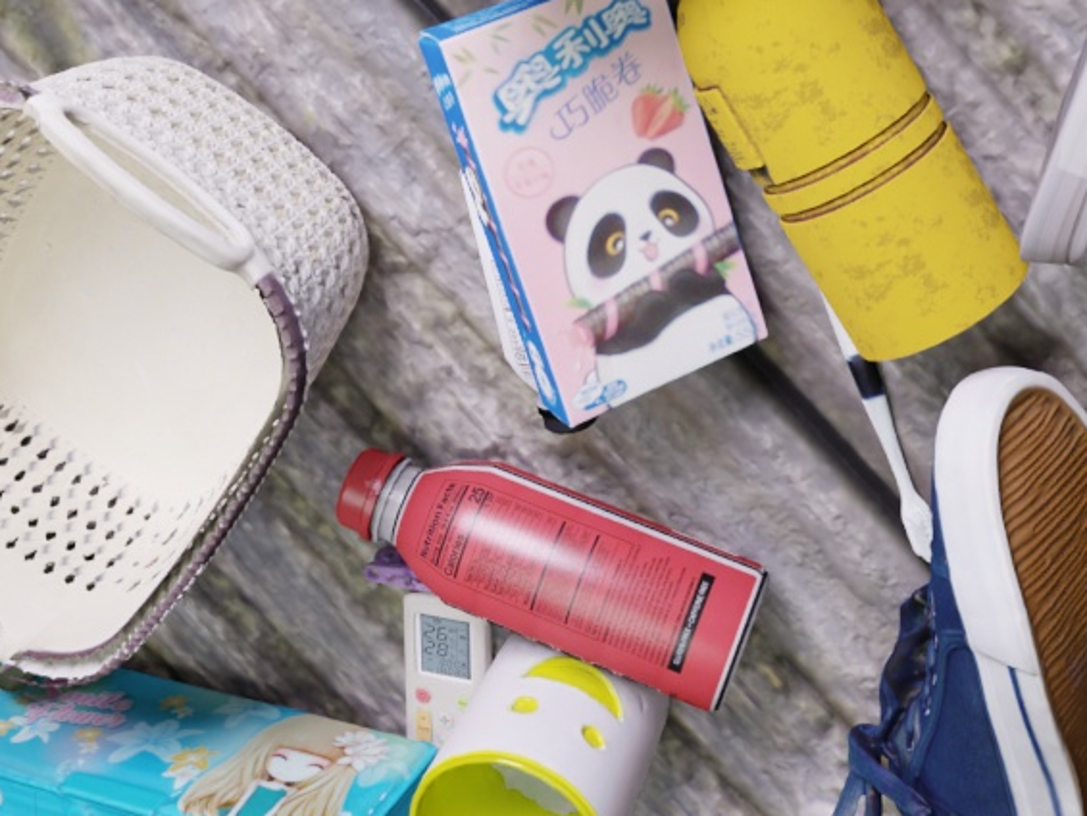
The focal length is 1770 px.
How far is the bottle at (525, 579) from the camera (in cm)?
72.6
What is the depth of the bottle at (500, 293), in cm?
69.4
